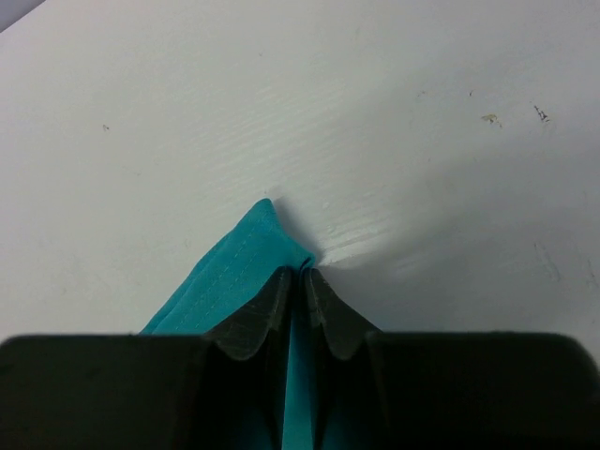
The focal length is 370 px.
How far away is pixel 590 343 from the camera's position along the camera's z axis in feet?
0.393

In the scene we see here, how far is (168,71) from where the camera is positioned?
179 mm

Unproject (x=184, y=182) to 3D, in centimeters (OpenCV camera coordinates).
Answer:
(-5.3, -1.9, 17.1)

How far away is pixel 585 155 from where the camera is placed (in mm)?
124

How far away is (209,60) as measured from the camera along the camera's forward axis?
0.172 m

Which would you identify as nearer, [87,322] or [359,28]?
[359,28]

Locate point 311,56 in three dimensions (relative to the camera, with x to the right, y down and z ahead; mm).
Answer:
(6, -71, 156)

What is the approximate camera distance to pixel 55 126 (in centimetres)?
19.9

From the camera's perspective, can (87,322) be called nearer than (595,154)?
No

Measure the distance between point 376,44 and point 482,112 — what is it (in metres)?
0.050

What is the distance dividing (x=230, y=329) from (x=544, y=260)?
0.358 feet

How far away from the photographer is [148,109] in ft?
0.592

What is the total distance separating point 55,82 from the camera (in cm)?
20.2

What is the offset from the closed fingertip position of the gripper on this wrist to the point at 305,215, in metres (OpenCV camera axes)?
(0.006, -0.022, 0.003)

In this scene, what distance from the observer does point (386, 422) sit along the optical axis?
2.8 centimetres

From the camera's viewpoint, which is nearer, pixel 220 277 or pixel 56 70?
pixel 220 277

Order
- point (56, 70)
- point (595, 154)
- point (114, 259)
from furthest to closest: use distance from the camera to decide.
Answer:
point (56, 70)
point (114, 259)
point (595, 154)

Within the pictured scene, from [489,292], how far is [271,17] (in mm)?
145

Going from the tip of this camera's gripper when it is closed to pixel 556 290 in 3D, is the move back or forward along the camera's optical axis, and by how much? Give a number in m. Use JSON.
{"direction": "back", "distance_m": 0.026}

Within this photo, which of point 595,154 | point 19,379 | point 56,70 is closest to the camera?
point 19,379

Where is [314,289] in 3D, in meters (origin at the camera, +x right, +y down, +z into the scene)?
(0.005, 0.020, 0.114)

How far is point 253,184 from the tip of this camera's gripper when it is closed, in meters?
0.041

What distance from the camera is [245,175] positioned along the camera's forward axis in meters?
0.162

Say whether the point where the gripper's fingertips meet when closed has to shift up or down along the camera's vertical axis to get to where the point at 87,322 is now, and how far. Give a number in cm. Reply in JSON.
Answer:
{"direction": "down", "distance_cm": 3.1}

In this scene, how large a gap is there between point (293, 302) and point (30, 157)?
0.570 ft

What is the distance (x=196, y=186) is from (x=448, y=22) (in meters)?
0.124

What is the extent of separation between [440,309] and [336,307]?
0.057 metres
